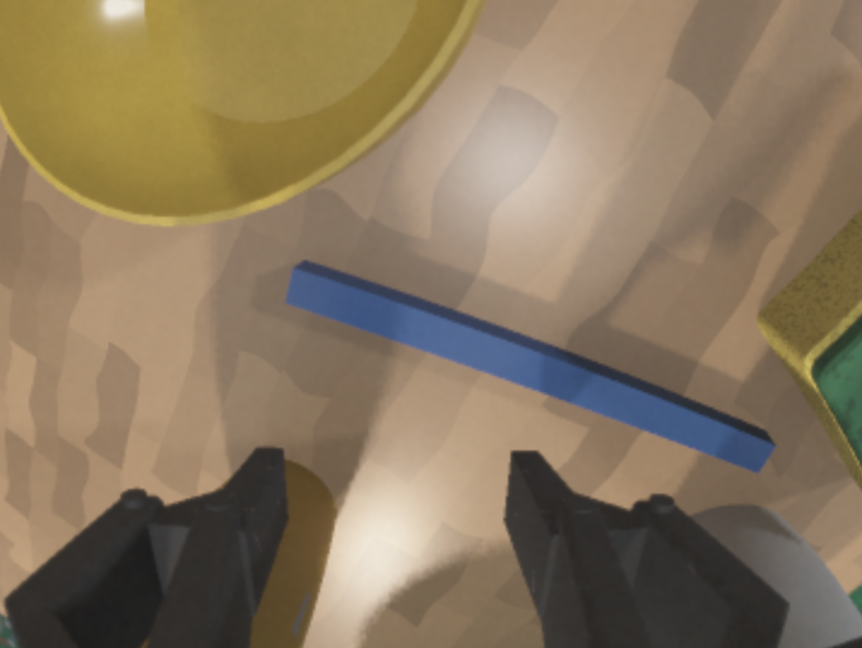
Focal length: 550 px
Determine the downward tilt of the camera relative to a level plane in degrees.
69 deg

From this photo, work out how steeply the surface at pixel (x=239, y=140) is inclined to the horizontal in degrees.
47 deg

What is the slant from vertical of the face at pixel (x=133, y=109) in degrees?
35 deg

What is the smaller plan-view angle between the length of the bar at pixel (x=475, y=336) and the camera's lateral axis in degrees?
18 deg

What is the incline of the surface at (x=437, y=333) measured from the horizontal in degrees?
1 deg

